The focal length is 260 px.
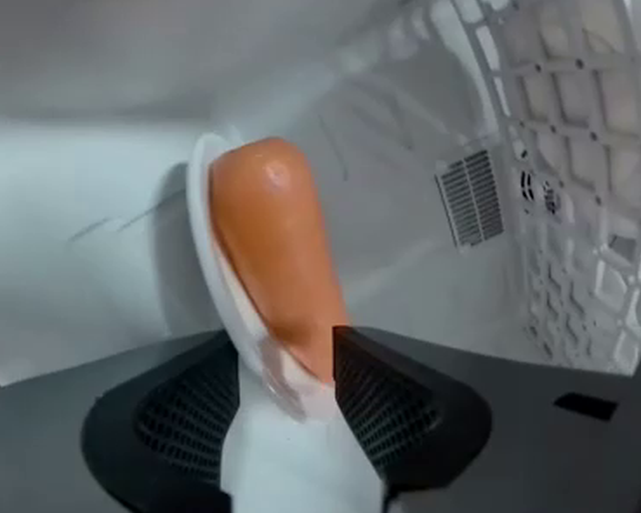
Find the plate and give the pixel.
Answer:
(294, 461)

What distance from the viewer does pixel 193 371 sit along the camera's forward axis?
0.071 metres

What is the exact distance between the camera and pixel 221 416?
0.094 meters

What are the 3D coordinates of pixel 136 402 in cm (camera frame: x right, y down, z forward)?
(-4.0, 3.5, 4.9)

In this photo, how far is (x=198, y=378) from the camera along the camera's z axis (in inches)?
2.94

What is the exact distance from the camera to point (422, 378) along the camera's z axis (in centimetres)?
6.2

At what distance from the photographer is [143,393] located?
0.053 metres

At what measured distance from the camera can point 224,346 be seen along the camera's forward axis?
8.9cm

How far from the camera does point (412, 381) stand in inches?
2.47

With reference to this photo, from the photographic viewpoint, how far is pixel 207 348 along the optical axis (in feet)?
0.269
